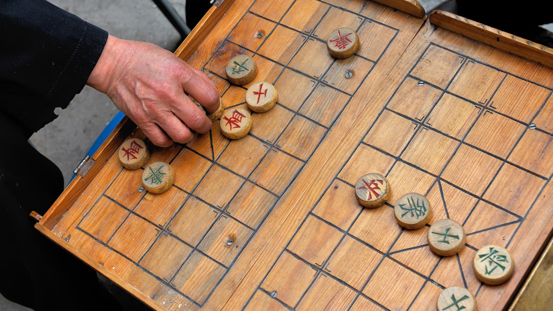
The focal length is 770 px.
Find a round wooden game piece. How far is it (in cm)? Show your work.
Position in the image: (493, 264)
Endpoints: (473, 259), (514, 270)
Size in the image = sqrt((514 - 473)**2 + (270 - 259)**2) = 42 px
Physical size ~ 4.3 cm
Distance from the camera = focal length * physical size / size in the image = 770 * 4.3 / 42 = 78.8 cm
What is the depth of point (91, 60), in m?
0.922
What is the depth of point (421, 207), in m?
0.811
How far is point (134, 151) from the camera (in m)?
0.936
